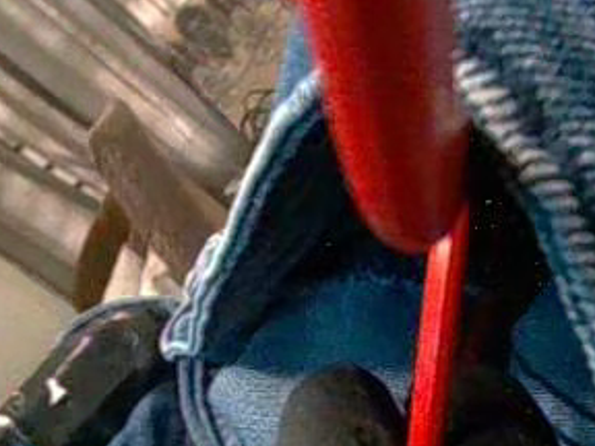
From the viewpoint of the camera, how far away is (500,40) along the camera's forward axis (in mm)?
68

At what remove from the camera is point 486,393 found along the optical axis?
0.08m

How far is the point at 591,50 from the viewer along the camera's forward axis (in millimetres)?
71

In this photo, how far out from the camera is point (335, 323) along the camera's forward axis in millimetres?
136

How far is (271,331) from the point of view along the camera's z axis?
0.15 m

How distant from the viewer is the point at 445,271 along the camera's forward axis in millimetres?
73

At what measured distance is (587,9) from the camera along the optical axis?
77 mm

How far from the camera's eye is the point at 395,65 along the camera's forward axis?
67 millimetres
